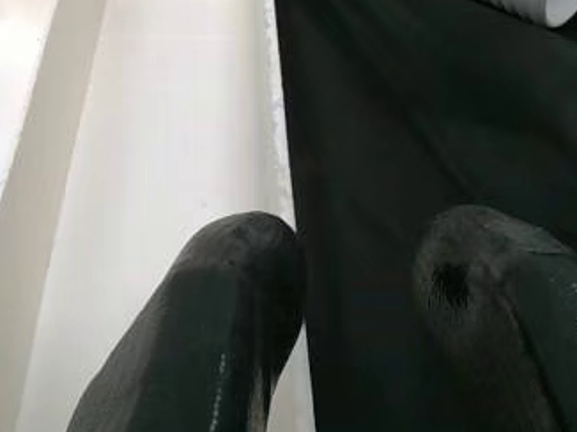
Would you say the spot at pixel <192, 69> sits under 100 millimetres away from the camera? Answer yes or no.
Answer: No.
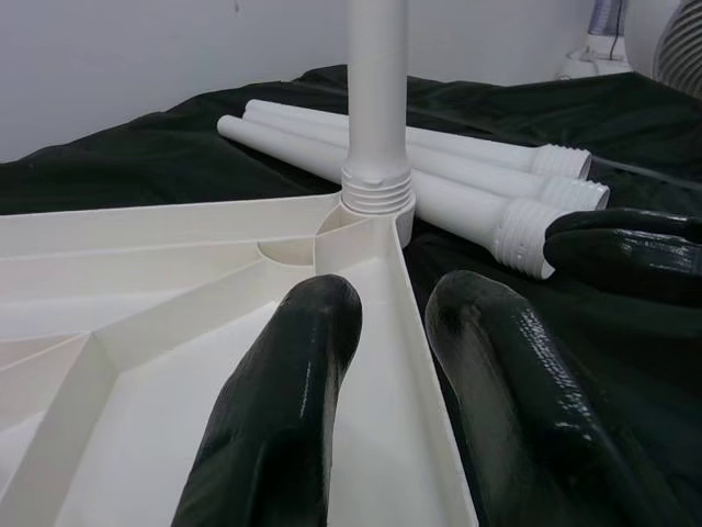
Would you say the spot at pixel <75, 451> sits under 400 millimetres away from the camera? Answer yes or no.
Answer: Yes.
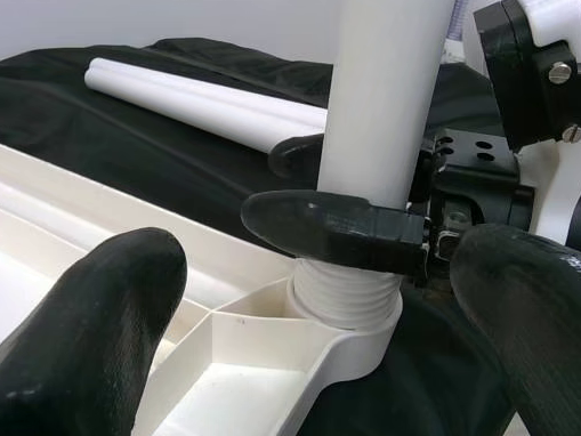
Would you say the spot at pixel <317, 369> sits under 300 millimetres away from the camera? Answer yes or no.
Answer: Yes.
